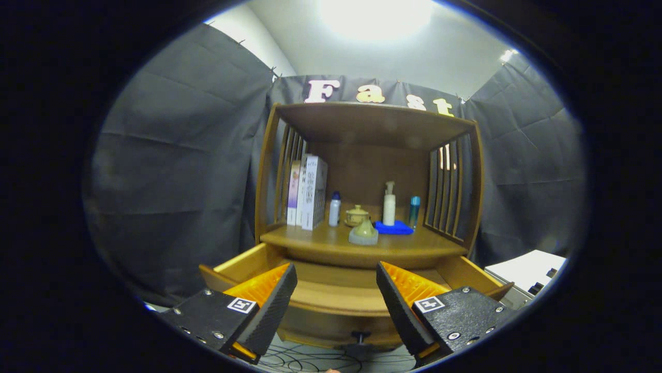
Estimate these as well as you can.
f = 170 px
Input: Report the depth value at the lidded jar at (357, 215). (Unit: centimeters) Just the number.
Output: 57.0
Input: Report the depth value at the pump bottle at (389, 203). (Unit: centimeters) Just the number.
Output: 59.3
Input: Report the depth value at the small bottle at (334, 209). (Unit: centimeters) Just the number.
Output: 56.7
